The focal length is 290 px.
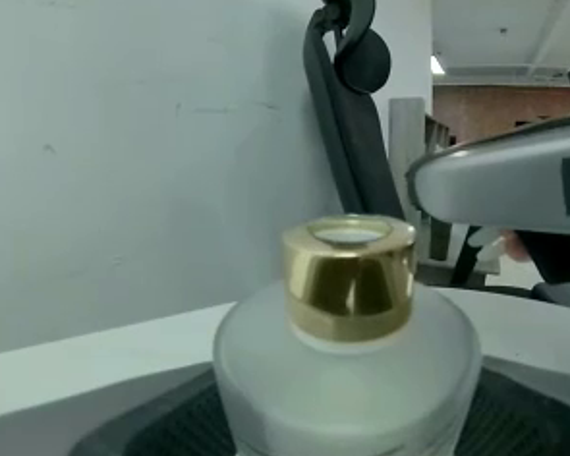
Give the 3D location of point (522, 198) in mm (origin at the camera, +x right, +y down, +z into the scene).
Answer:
(82, -10, 80)

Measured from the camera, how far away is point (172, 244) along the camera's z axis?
0.391m

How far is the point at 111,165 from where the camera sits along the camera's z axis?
317 mm

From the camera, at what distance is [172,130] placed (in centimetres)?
37.2

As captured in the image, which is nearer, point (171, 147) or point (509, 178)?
point (509, 178)

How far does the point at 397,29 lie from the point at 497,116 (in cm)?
534.9

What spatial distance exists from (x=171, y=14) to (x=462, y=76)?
6100 millimetres

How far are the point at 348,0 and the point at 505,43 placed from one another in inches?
212.48

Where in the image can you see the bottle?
[348, 389]

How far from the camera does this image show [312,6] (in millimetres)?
560

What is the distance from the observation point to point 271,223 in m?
0.545

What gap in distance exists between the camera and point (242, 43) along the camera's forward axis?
439 millimetres

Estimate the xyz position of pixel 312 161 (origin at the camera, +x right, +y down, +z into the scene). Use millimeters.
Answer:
(57, -147, 627)

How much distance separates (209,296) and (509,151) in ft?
1.426

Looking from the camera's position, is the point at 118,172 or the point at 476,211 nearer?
the point at 476,211

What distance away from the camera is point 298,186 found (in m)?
0.596

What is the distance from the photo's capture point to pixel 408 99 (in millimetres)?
1016

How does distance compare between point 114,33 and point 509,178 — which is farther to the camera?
point 114,33
